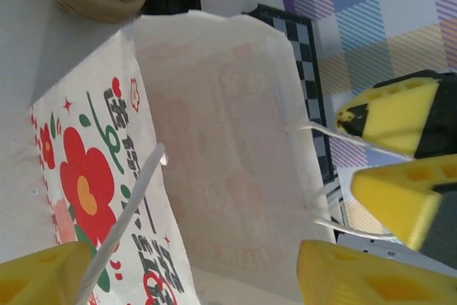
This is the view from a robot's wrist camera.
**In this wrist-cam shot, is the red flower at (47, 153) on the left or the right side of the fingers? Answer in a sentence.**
Horizontally, the red flower at (47, 153) is offset from the gripper to the left.

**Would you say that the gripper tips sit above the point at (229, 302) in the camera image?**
Yes.

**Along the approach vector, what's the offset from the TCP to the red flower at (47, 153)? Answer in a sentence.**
The remaining forward travel before the fingers are even with the red flower at (47, 153) is 8.6 in.

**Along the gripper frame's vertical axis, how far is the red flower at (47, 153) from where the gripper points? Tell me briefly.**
Go 3.4 in down.

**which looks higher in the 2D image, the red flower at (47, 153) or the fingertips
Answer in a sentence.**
In the 2D image, the red flower at (47, 153) appears higher than the fingertips.

